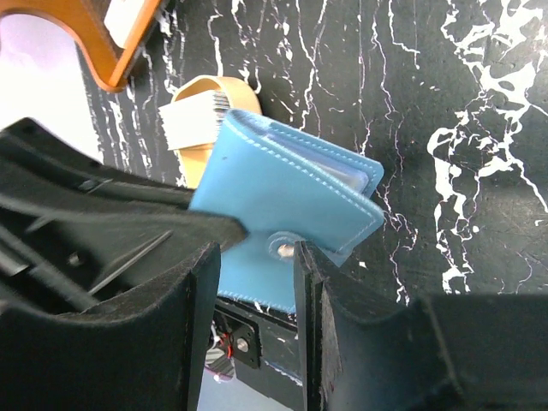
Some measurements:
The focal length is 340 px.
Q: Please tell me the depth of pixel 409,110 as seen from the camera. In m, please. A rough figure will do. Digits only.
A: 0.24
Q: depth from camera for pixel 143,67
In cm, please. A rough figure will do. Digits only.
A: 44
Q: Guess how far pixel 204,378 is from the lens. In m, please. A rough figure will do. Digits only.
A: 0.56
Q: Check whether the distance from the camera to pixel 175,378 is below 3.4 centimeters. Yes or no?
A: no
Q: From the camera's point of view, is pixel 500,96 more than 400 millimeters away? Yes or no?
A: no
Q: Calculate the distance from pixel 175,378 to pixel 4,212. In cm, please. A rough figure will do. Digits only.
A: 12
